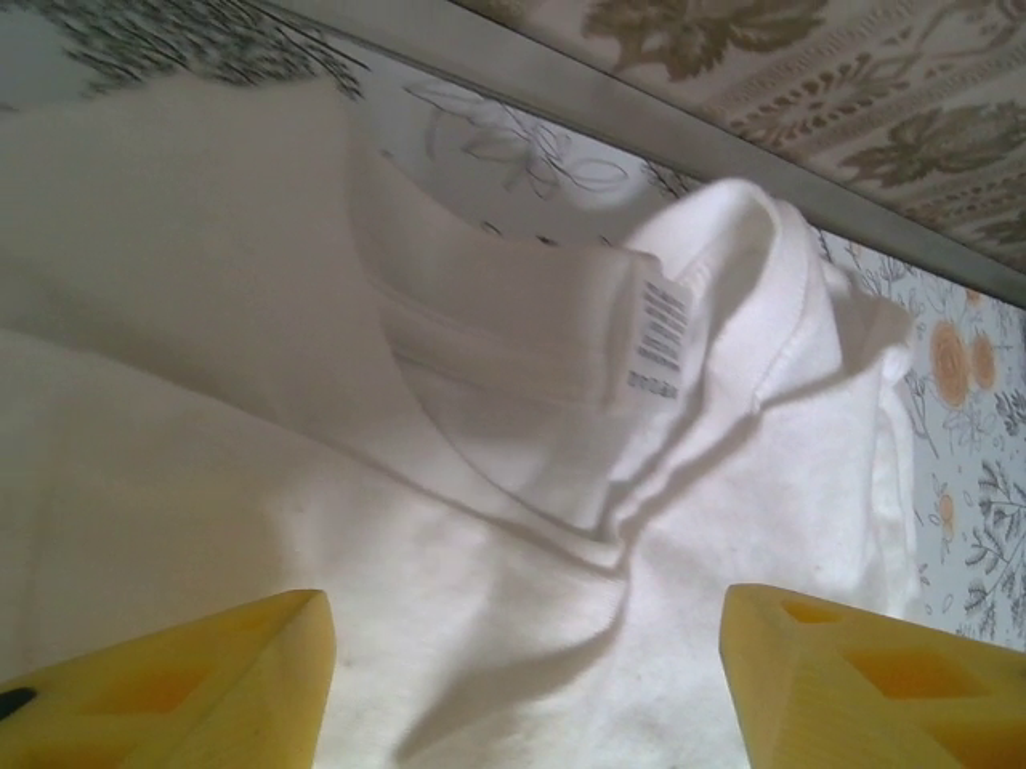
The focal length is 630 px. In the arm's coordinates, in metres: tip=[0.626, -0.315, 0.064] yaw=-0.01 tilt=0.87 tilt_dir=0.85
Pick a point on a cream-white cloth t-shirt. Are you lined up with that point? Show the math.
Cream-white cloth t-shirt: pixel (282, 377)
Where the gripper would land, going straight down: (425, 588)
Error right in the image ≈ -0.029 m
Error up in the image ≈ 0.038 m
Image right, in the arm's axes = (cos(yaw), sin(yaw)) = (cos(-0.01), sin(-0.01)) = (1.000, -0.010)
Image up, in the arm's axes = (-sin(yaw), cos(yaw)) = (0.010, 1.000)
Move = error right × image right + error up × image up = -0.029 × (1.000, -0.010) + 0.038 × (0.010, 1.000) = (-0.029, 0.038) m
Target = tip + move = (0.626, -0.315) + (-0.029, 0.038) = (0.597, -0.277) m
Length of the move = √((-0.029)² + 0.038²) = 0.048 m
Lined up (within 0.02 m)? 0.048 ≥ 0.02, so no
